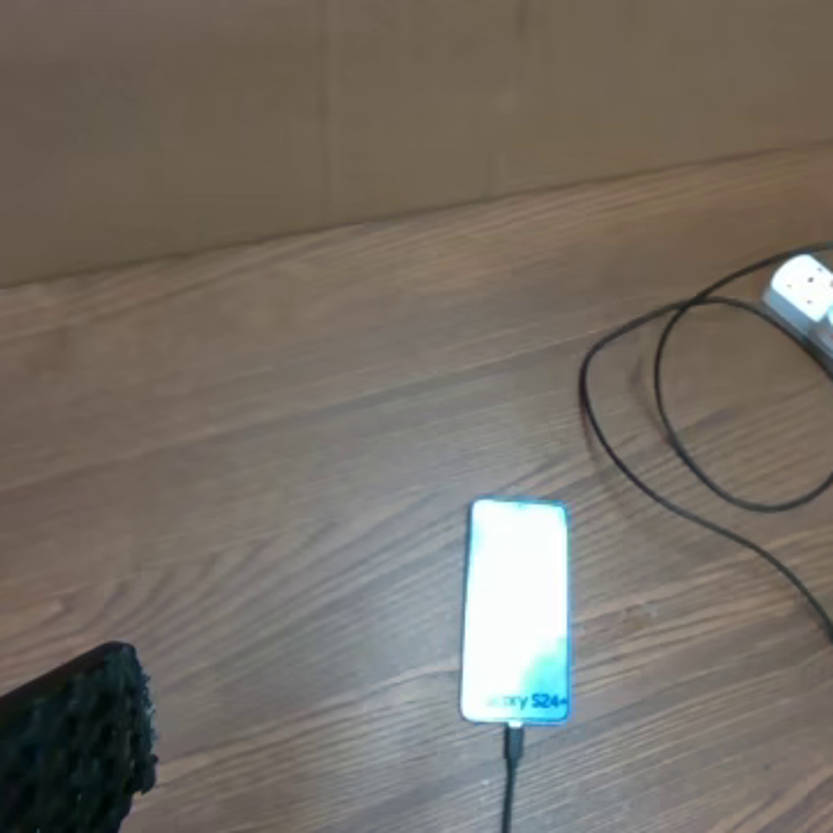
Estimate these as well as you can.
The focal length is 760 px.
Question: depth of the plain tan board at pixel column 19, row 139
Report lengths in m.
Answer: 0.482 metres.

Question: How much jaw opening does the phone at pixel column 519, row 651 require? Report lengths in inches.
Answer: 2.9 inches.

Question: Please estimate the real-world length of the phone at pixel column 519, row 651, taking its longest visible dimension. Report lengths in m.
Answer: 0.157 metres.

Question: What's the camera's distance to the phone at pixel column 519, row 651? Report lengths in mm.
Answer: 534 millimetres.

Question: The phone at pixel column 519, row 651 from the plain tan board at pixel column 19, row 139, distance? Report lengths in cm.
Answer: 47.7 centimetres.

